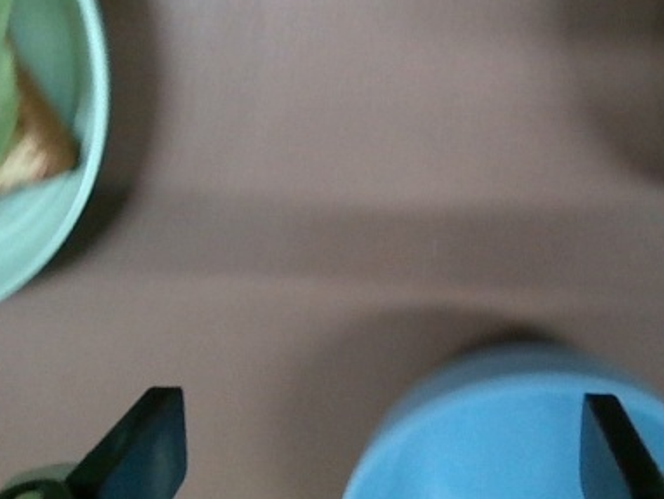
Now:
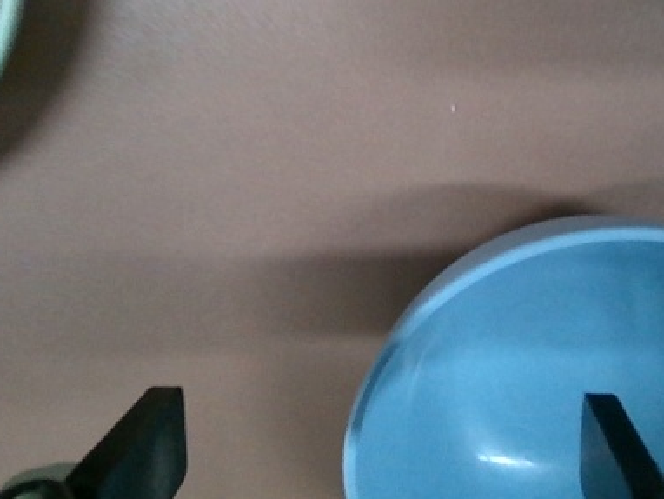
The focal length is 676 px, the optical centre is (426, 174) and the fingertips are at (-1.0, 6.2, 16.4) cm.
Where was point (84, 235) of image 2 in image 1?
[132, 330]
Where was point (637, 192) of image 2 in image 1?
[580, 318]
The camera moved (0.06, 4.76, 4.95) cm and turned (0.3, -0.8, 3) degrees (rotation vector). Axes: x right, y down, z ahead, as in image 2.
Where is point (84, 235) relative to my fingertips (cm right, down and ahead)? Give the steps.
In image 1: (132, 330)
Lens distortion: small
Corrected for the turn = (132, 330) rotated by (-0.3, 0.8, -3) degrees = (151, 348)
Disparity in y = 348 − 235 = 113 px
Pixels from centre = 348 − 174 = 174 px
Depth = (focal length × move down − pixels from centre × move ahead) ÷ disparity = (676 × 4.76 − 174 × 4.95) ÷ 113 = (3217.76 − 861.3) ÷ 113 = 2356.46 ÷ 113 = 20.9 cm
Right of the camera = (x − centre x) × depth ÷ focal length = (84 − 426) × 20.9 ÷ 676 = -10.6 cm
Down from the camera = (y − centre y) × depth ÷ focal length = (235 − 174) × 20.9 ÷ 676 = 1.9 cm
From the fingertips = (right, down, depth) − fingertips = (-10.6, 1.9, 20.9) − (-1.0, 6.2, 16.4) = (-9.6, -4.3, 4.5) cm
Is that point where the fingertips would close? no
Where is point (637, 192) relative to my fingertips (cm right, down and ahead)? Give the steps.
In image 1: (580, 318)
Lens distortion: small
Corrected for the turn = (580, 318) rotated by (-0.3, 0.8, -3) degrees = (598, 314)
Disparity in y = 314 − 192 = 122 px
Pixels from centre = 314 − 174 = 140 px
Depth = (focal length × move down − pixels from centre × move ahead) ÷ disparity = (676 × 4.76 − 140 × 4.95) ÷ 122 = (3217.76 − 693) ÷ 122 = 2524.76 ÷ 122 = 20.7 cm
Right of the camera = (x − centre x) × depth ÷ focal length = (637 − 426) × 20.7 ÷ 676 = 6.5 cm
Down from the camera = (y − centre y) × depth ÷ focal length = (192 − 174) × 20.7 ÷ 676 = 0.6 cm
From the fingertips = (right, down, depth) − fingertips = (6.5, 0.6, 20.7) − (-1.0, 6.2, 16.4) = (7.5, -5.6, 4.3) cm
Is that point where the fingertips would close? no
